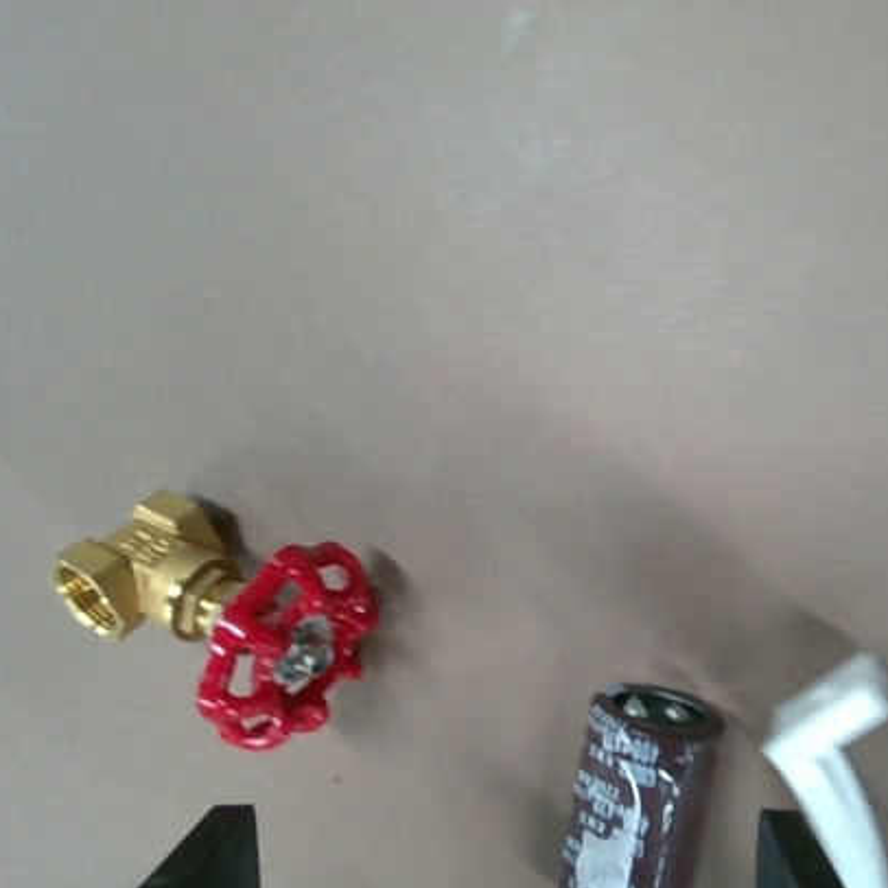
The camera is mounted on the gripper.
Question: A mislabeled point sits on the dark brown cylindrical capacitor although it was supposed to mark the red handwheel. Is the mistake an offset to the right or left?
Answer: right

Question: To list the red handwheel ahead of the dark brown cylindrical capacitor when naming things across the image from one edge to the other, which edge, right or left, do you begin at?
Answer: left

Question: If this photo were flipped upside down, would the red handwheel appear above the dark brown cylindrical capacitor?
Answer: no

